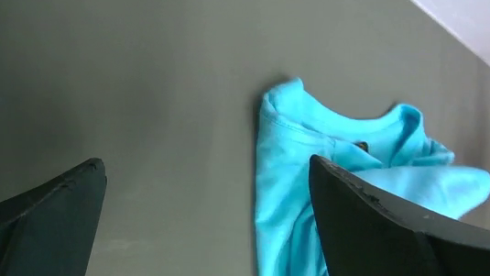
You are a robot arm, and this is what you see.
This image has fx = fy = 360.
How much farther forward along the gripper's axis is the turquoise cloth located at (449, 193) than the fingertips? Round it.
5 cm

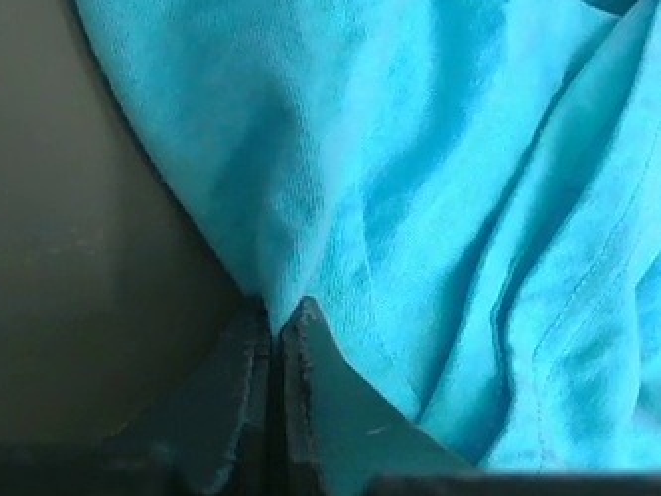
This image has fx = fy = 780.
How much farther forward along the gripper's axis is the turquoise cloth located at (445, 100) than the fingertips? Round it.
4 cm

